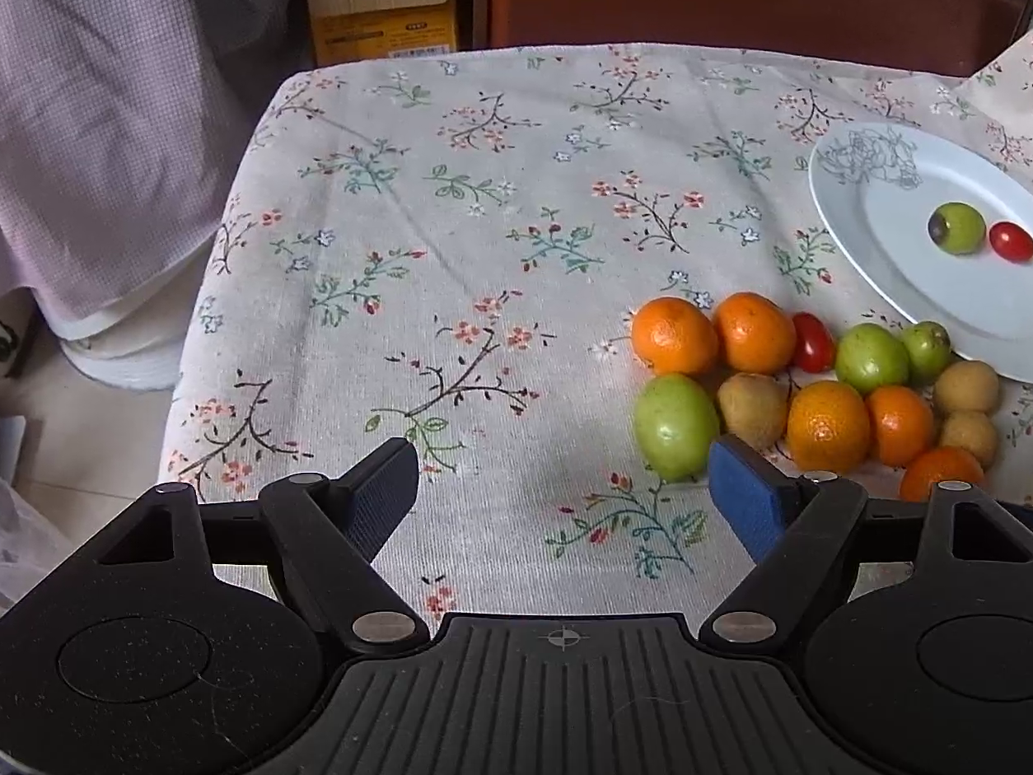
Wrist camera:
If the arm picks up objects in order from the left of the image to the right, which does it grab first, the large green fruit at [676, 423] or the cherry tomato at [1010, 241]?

the large green fruit

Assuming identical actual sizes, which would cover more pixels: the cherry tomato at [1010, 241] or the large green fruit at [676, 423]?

the large green fruit

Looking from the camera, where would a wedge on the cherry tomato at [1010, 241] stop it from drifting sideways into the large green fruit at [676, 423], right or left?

left

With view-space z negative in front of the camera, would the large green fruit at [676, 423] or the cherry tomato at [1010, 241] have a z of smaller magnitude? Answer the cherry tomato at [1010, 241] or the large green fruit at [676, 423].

the large green fruit

